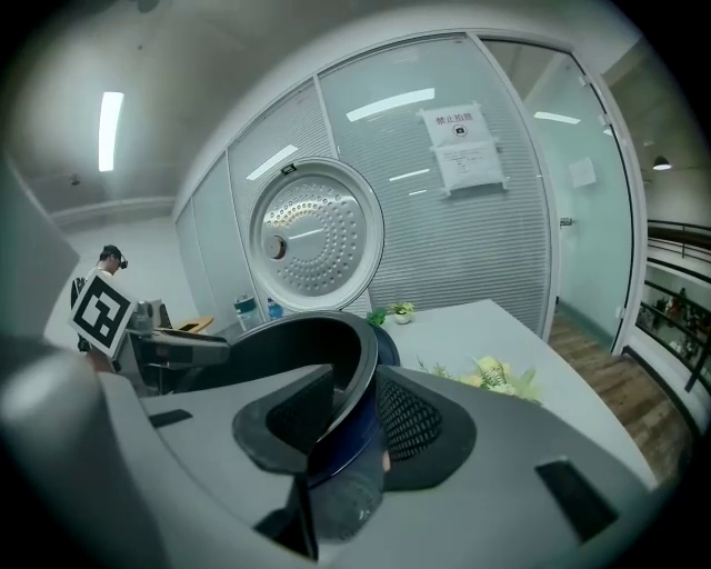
Along the viewing direction, how far away is pixel (x=478, y=193)? Reply in plain English. -> That's 65.2 centimeters.
How far off is pixel (x=420, y=255) from whoever took this picture? Reply in plain English. -> 85.7 centimeters, roughly.
Does pixel (x=429, y=360) lie beyond 74 centimeters of the camera? Answer yes or no. -> no
